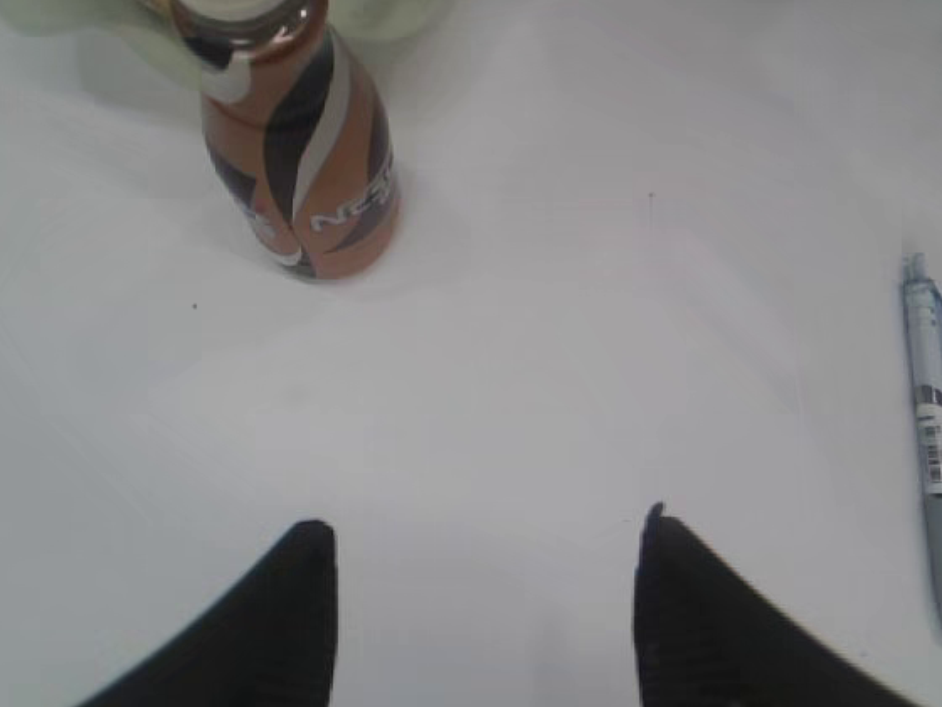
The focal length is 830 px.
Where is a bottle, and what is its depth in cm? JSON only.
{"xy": [293, 113], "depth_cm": 22.1}
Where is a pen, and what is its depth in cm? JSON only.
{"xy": [926, 307], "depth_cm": 32.6}
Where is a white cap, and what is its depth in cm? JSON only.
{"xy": [222, 9], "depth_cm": 18.3}
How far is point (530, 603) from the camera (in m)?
0.30
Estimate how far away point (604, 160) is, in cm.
34.5
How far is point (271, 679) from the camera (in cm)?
8.6
